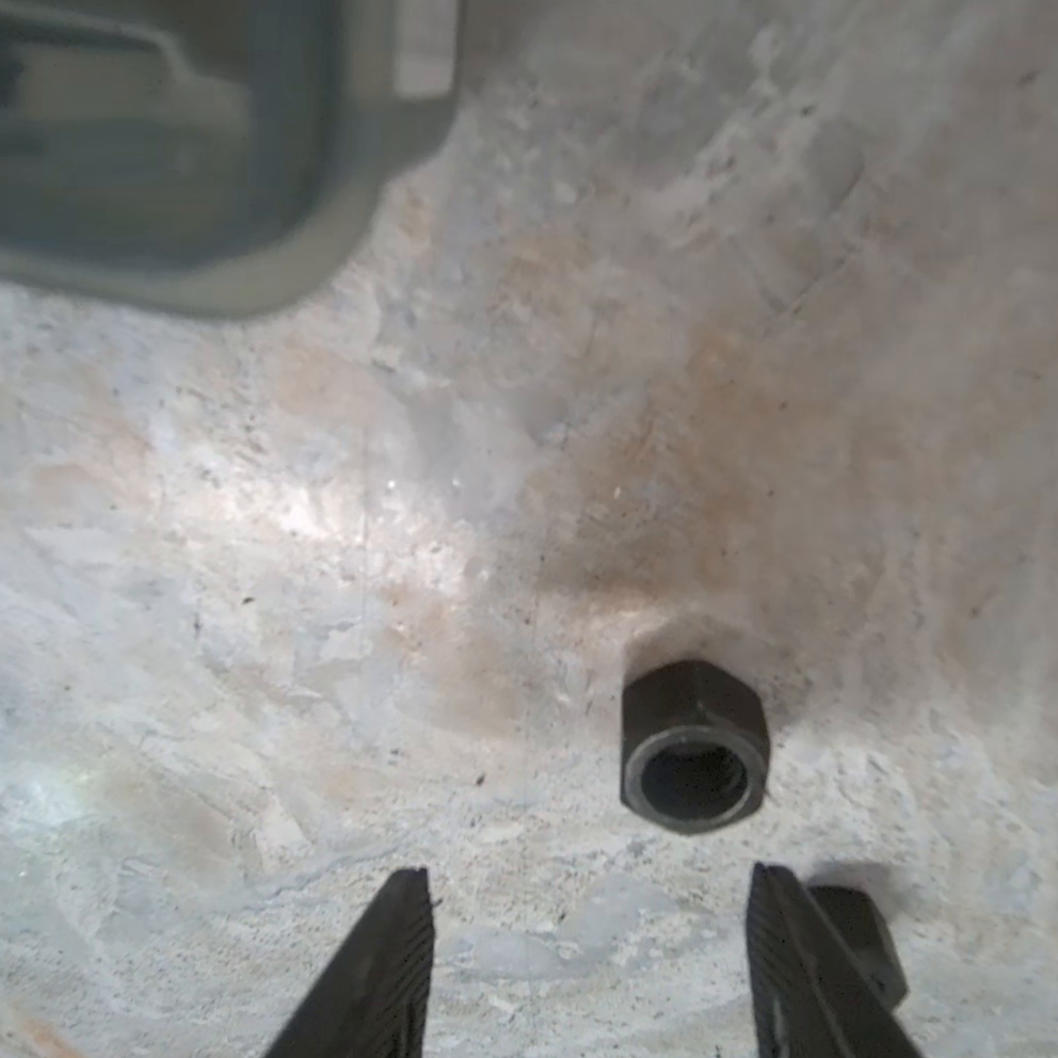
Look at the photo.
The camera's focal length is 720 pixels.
Sorting the image centre and the hex nut seen at (847, 897) by x ascending, which comes first, the object or the centre? -> the centre
Would you need to subtract from the hex nut seen at (847, 897)'s x-coordinate to reach the centre's x? -> yes
Hooking the black nut seen at (698, 741) and towing it leftward across the picture would take it which way, toward the centre or away from the centre? -> toward the centre
